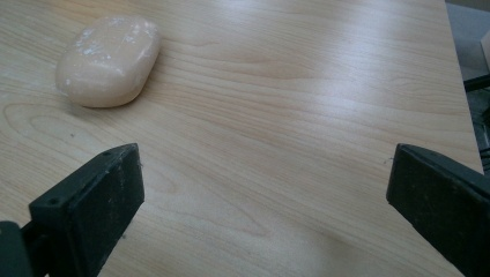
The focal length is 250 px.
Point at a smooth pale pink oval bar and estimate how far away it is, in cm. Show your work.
Pixel: (106, 62)
Opposite edges: (73, 42), (145, 78)
Span in pixels = √((145 − 73)² + (78 − 42)²) = 80 px
Physical span ≈ 5.0 cm
Distance from the camera = focal length × physical span ÷ span in pixels = 250 × 5.0 ÷ 80 = 15.6 cm
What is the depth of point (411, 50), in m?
0.223
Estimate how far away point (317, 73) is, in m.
0.193
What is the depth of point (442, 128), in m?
0.160
